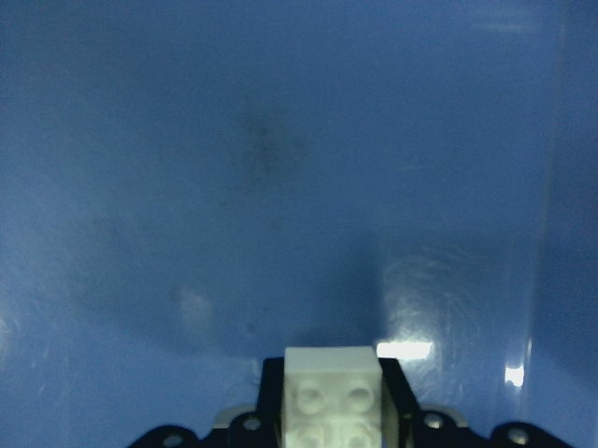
Q: Can you measure point (x=109, y=270) to the blocks at pixel (x=332, y=393)? Tell me briefly.
A: Somewhere around 9.0 cm.
Q: Has the blocks at pixel (x=332, y=393) got more than 31 cm of space between it and the camera?
A: No
Q: I'd like the distance from the camera to point (x=378, y=100). Tell me briefly.
A: Around 15.7 cm.
